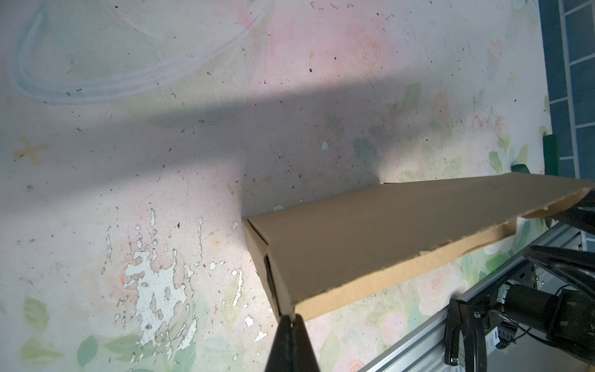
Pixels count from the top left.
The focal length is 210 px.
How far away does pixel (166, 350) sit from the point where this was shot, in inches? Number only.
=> 8.8
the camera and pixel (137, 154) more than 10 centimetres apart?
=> yep
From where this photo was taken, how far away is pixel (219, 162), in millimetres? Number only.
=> 233
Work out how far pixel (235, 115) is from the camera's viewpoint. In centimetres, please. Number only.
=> 23.7
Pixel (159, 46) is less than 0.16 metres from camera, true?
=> nope
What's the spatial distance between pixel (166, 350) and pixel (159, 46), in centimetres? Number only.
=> 29.5
